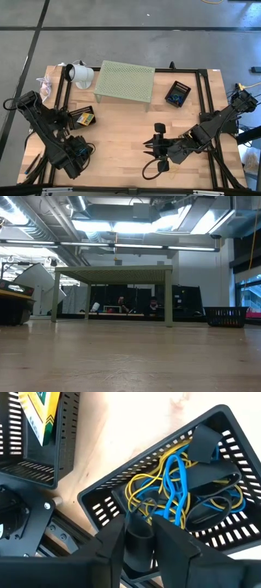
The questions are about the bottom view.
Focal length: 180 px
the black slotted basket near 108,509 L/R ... Left
